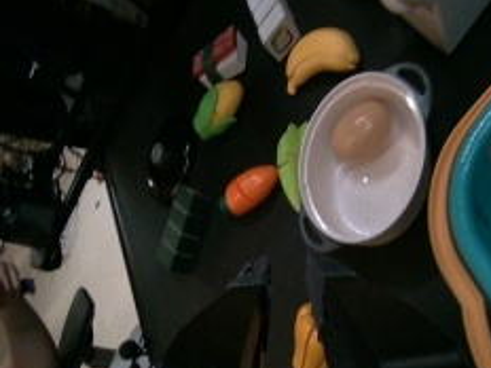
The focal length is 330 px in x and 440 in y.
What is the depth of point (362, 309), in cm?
9.3
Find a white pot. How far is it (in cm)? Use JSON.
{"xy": [320, 189], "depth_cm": 34.2}
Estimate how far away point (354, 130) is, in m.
0.330
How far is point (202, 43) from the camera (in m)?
0.571
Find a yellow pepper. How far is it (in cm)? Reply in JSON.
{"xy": [312, 350], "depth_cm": 32.7}
